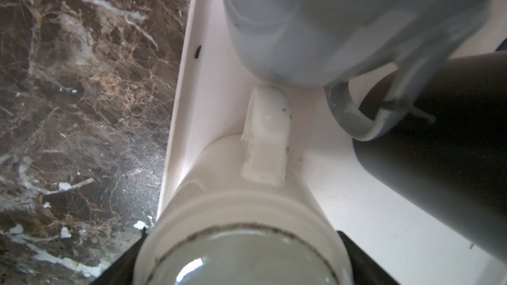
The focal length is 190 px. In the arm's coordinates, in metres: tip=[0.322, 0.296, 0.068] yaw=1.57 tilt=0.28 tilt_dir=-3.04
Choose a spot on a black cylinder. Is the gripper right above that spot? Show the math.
Black cylinder: pixel (444, 157)
Where the gripper would land: (244, 190)
Error right in the picture ≈ 0.080 m
Error up in the picture ≈ 0.044 m
Picture right, in the arm's axes = (cos(yaw), sin(yaw)) = (cos(1.57), sin(1.57)) = (0.001, 1.000)
Picture up, in the arm's axes = (-sin(yaw), cos(yaw)) = (-1.000, 0.001)
Move = error right × picture right + error up × picture up = 0.080 × (0.001, 1.000) + 0.044 × (-1.000, 0.001) = (-0.044, 0.080) m
Target = tip + move = (0.322, 0.296) + (-0.044, 0.080) = (0.278, 0.376) m
Distance to move = √((-0.044)² + 0.080²) = 0.091 m
Lined up (within 0.02 m)? 0.091 ≥ 0.02, so no
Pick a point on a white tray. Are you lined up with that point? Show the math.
White tray: pixel (189, 83)
Where the gripper would land: (244, 190)
Error right in the picture ≈ -0.036 m
Error up in the picture ≈ 0.074 m
Picture right, in the arm's axes = (cos(yaw), sin(yaw)) = (cos(1.57), sin(1.57)) = (0.001, 1.000)
Picture up, in the arm's axes = (-sin(yaw), cos(yaw)) = (-1.000, 0.001)
Move = error right × picture right + error up × picture up = -0.036 × (0.001, 1.000) + 0.074 × (-1.000, 0.001) = (-0.074, -0.036) m
Target = tip + move = (0.322, 0.296) + (-0.074, -0.036) = (0.248, 0.260) m
Distance to move = √((-0.074)² + (-0.036)²) = 0.082 m
Lined up (within 0.02 m)? 0.082 ≥ 0.02, so no
